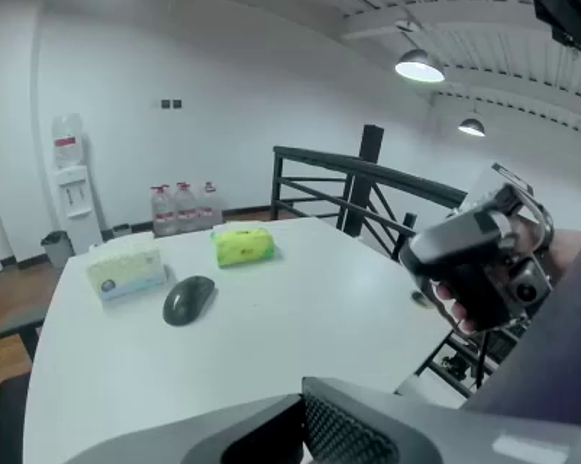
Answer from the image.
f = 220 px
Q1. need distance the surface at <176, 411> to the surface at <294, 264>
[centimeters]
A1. 39.2

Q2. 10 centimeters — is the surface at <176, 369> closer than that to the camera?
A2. No.

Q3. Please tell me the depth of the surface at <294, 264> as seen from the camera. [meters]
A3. 0.523

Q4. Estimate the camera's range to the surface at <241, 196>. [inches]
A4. 116.1

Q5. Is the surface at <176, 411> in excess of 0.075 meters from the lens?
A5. Yes.

